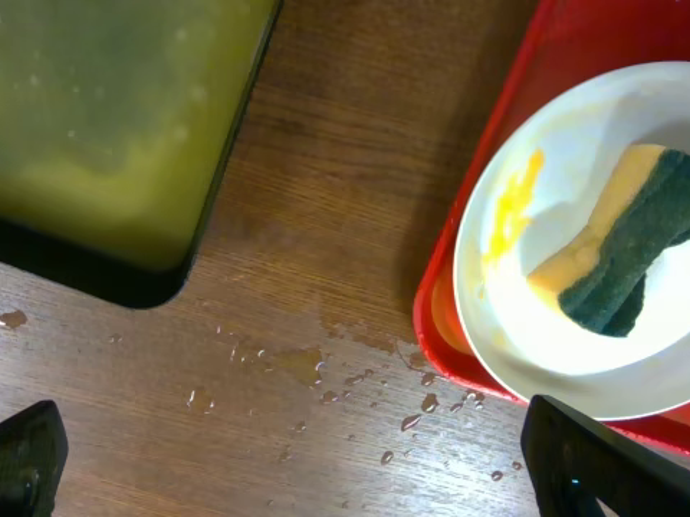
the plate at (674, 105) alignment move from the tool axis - right: 19.2 cm; up: 3.9 cm
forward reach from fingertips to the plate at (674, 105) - 17.4 cm
